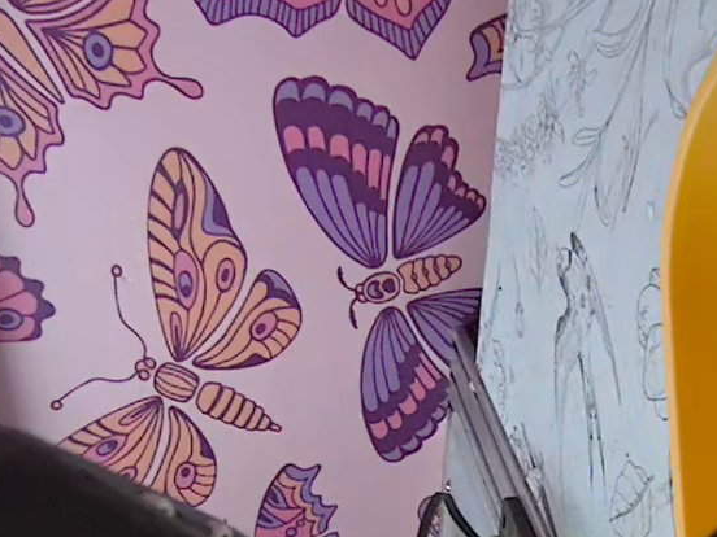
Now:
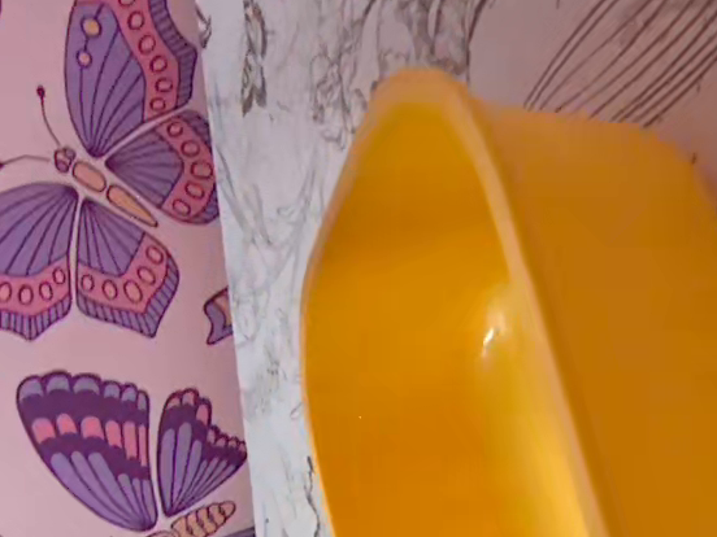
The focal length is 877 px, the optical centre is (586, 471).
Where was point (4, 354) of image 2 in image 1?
[268, 47]
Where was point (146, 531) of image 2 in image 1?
[373, 268]
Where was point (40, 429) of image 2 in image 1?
[291, 138]
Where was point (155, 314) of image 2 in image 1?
[420, 33]
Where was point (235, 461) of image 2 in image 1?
[471, 214]
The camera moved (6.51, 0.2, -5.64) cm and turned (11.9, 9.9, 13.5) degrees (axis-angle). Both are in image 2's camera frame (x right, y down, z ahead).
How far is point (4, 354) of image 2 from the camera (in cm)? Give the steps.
In image 1: (268, 47)
Lens distortion: small, but non-square pixels can throw off triangulation
Depth by eye: about 66.2 cm
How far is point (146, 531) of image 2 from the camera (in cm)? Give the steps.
In image 1: (373, 268)
Lens distortion: small, but non-square pixels can throw off triangulation
Depth by eye: about 75.4 cm
